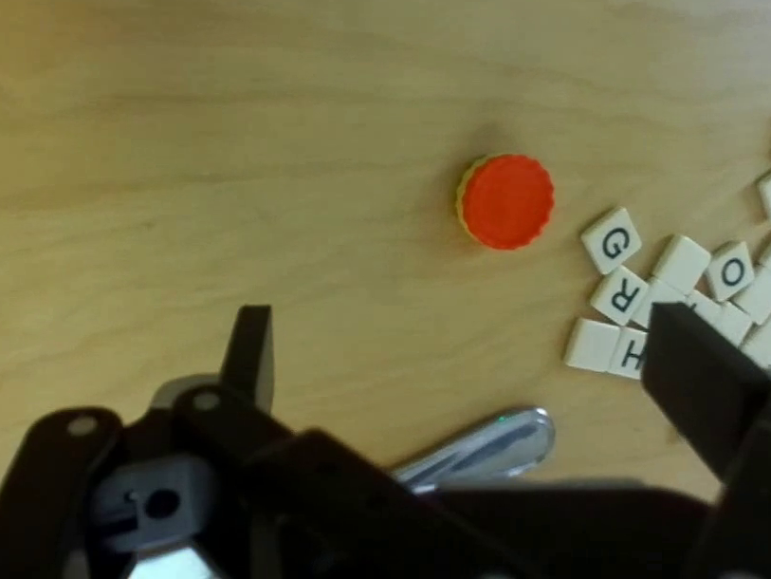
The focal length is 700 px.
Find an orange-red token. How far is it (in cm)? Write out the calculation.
Position in the image: (509, 202)
Endpoints: (454, 202), (554, 202)
Span in pixels = 554 - 454 = 100 px
Real span ≈ 3.4 cm
Distance from the camera = focal length × real span / span in pixels = 700 × 3.4 / 100 = 23.8 cm
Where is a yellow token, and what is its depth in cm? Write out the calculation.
Position in the image: (464, 200)
Endpoints: (456, 202), (554, 202)
Span in pixels = 554 - 456 = 98 px
Real span ≈ 3.4 cm
Distance from the camera = focal length × real span / span in pixels = 700 × 3.4 / 98 = 24.3 cm
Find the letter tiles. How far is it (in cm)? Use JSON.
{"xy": [729, 271], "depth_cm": 27.5}
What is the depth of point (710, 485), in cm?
30.4
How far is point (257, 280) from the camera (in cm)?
22.1
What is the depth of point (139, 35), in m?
0.195
